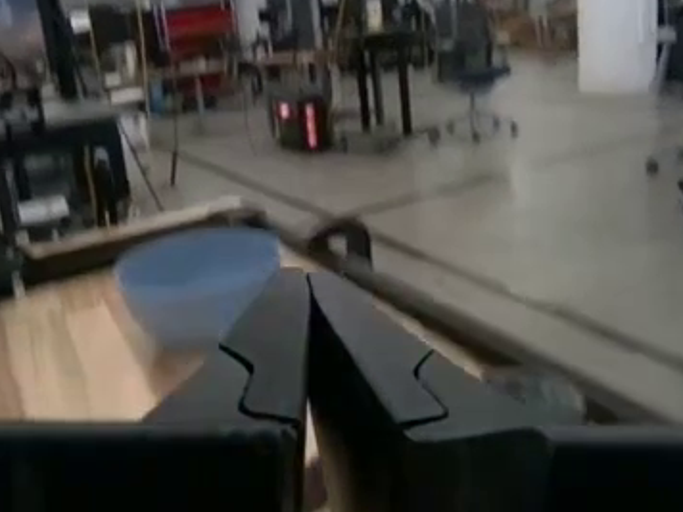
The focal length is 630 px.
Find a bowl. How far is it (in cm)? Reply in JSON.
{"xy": [192, 275], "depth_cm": 62.5}
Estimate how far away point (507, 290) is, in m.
2.595
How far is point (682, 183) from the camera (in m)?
3.365
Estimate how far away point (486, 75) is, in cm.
532.2
